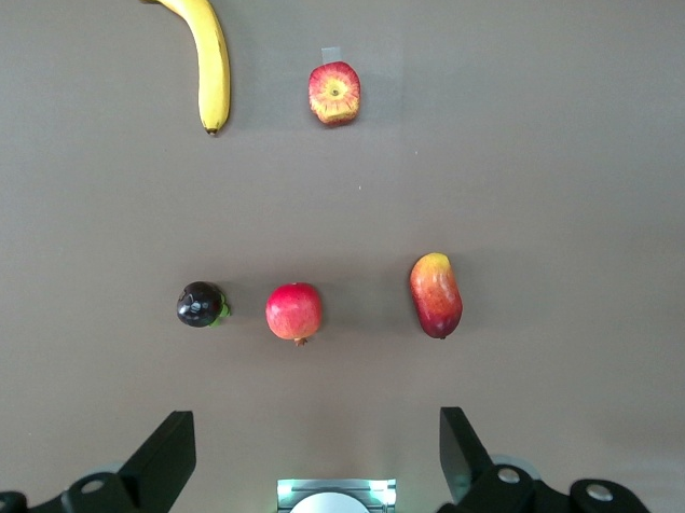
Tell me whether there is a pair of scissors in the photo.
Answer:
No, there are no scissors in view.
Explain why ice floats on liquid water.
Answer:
Ice floats because water expands as it freezes, which makes ice less dense than liquid water.
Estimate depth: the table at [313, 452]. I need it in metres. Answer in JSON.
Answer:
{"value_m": 0.666}
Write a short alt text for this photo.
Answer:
Five pieces of fruit and vegetable, real or imitation, lie spread out on a plain grey surface in front of a black gripper.
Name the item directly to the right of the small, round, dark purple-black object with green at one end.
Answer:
A round, pinkish-red fruit that looks like a pomegranate is directly to its right.
